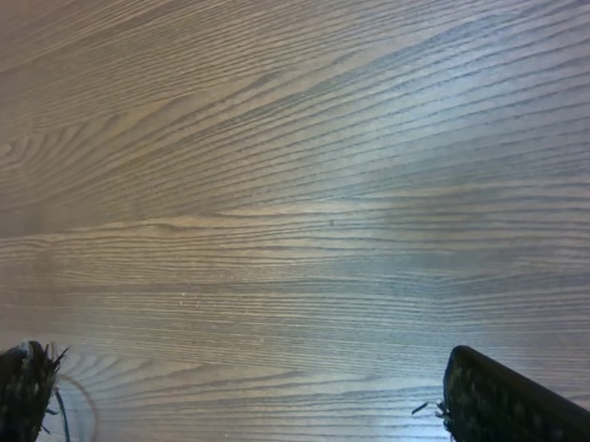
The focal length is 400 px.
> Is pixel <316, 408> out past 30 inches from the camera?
no
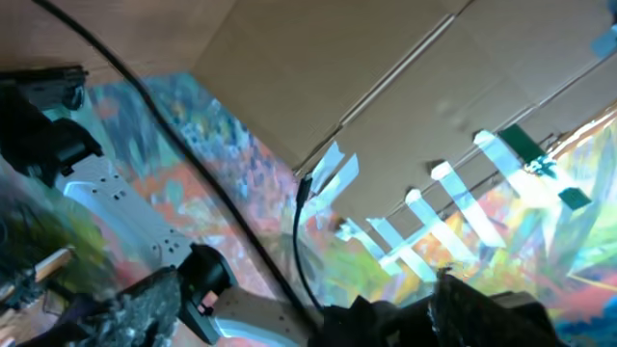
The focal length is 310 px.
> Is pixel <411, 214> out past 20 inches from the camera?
yes
